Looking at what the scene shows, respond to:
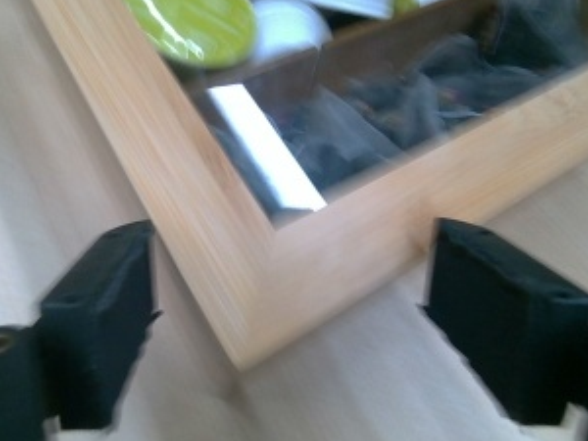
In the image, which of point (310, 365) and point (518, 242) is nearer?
point (310, 365)

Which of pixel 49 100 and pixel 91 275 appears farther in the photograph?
pixel 49 100

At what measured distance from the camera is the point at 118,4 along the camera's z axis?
0.131 m

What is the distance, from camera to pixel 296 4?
0.179 metres

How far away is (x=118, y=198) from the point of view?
0.186 m

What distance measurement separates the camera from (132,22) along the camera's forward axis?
4.81 inches

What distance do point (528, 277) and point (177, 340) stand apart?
0.426ft

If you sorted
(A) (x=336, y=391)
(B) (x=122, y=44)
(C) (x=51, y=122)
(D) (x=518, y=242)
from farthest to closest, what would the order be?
(D) (x=518, y=242)
(C) (x=51, y=122)
(A) (x=336, y=391)
(B) (x=122, y=44)

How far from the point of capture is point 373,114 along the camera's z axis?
6.41 inches

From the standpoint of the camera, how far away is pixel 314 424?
0.164m

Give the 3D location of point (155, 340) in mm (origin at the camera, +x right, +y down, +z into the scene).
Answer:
(-54, 47, 163)

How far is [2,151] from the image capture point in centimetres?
18.5

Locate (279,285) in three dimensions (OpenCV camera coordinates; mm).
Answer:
(-3, 14, 92)

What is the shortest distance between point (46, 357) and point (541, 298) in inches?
3.04

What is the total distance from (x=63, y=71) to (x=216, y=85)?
12.7 cm

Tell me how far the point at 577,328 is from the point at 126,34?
0.417ft

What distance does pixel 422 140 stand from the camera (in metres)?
0.139

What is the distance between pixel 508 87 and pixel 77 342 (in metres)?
0.186

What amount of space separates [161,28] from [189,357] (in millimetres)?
122

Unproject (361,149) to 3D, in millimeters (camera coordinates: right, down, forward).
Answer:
(22, -23, 144)

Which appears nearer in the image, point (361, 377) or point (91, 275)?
point (91, 275)

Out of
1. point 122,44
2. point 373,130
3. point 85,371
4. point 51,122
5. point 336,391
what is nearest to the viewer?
point 85,371

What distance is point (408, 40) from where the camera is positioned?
0.582ft
